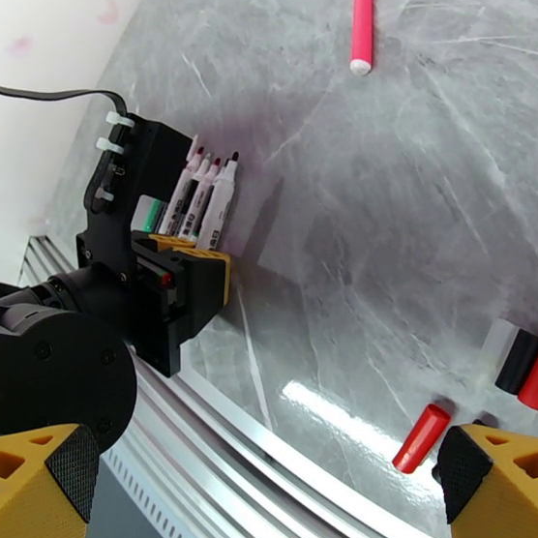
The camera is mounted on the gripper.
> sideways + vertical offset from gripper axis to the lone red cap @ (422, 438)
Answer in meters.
0.079 m to the right, 0.087 m down
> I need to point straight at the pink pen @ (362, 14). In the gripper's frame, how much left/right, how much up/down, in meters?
0.073 m to the right, 0.124 m up
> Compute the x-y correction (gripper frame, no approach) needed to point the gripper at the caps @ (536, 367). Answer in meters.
0.128 m to the right, 0.037 m down
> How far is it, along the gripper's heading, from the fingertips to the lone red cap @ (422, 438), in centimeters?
6.2 cm
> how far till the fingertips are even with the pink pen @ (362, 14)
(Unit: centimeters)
26.8 cm
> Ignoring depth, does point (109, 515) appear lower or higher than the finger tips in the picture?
lower
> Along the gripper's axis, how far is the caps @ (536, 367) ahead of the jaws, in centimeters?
5.6 cm
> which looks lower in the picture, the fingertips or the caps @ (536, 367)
the fingertips
